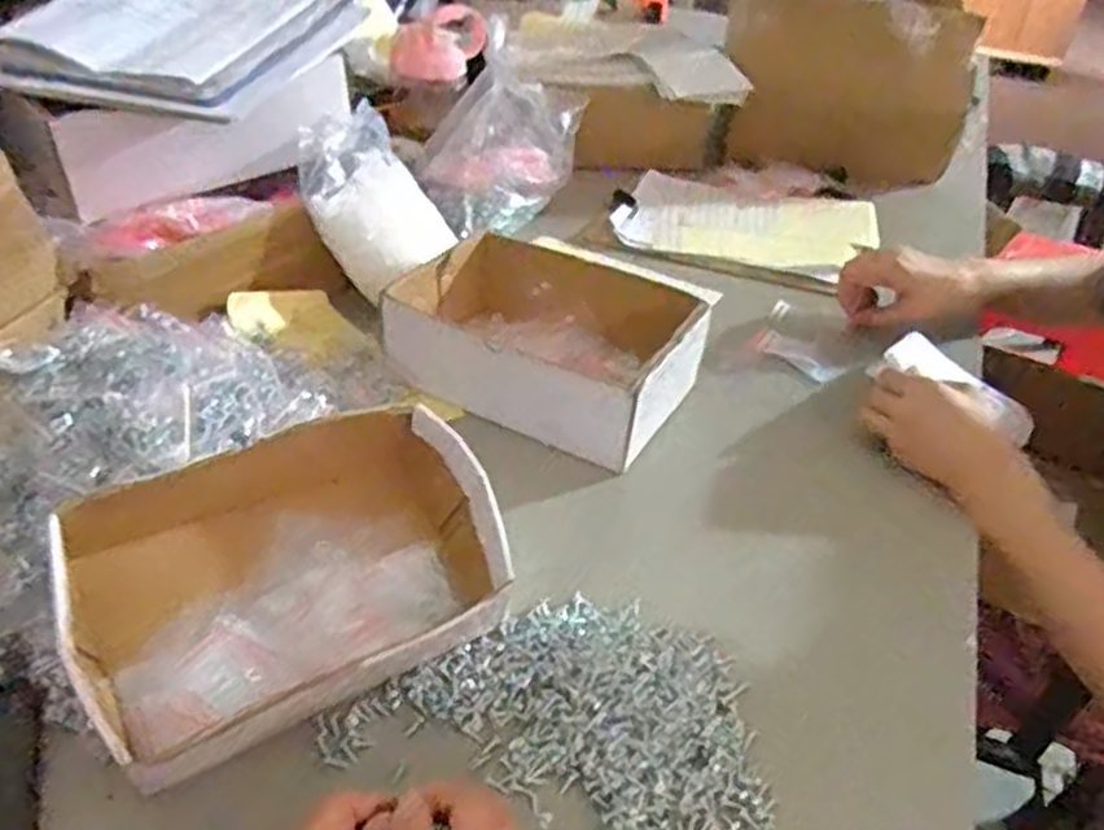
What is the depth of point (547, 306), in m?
0.78
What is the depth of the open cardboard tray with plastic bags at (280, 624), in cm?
55.6
